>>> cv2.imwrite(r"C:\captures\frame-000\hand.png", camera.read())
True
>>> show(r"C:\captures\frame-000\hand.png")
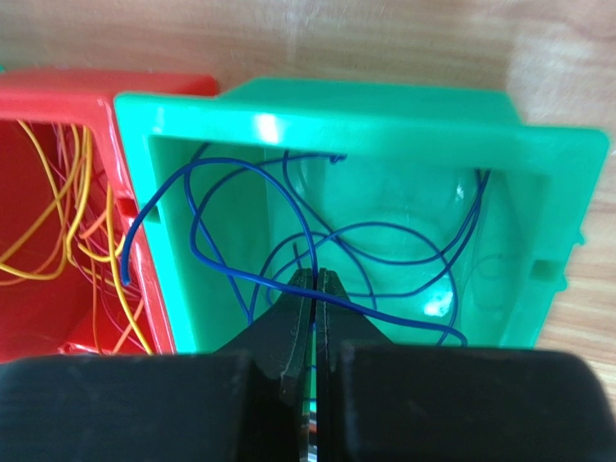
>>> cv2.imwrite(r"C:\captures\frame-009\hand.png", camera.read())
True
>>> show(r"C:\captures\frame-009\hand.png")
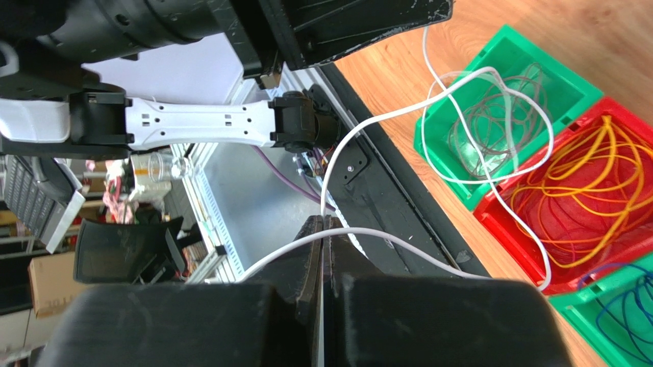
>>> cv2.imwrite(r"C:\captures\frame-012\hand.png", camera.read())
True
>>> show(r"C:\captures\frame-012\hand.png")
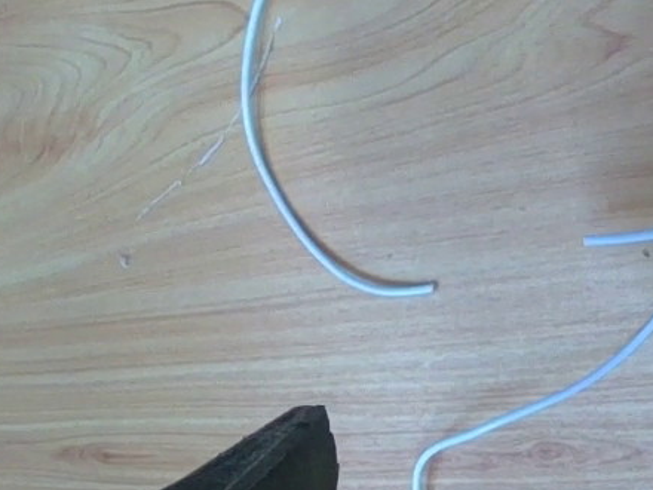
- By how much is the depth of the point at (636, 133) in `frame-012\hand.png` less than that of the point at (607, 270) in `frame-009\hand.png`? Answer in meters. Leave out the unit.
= 0.105
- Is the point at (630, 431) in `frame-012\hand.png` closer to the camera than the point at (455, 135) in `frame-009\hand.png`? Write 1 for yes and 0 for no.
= 1
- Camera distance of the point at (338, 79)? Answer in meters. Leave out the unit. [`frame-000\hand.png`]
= 0.170
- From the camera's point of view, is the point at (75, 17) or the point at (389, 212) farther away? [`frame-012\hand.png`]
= point at (75, 17)
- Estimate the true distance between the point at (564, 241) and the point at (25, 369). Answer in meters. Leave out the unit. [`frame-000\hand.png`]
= 0.104
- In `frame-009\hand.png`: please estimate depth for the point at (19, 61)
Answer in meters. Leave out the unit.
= 0.168
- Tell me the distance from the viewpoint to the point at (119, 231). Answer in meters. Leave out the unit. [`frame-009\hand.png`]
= 1.599
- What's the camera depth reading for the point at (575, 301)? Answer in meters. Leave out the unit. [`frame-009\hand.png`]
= 0.315
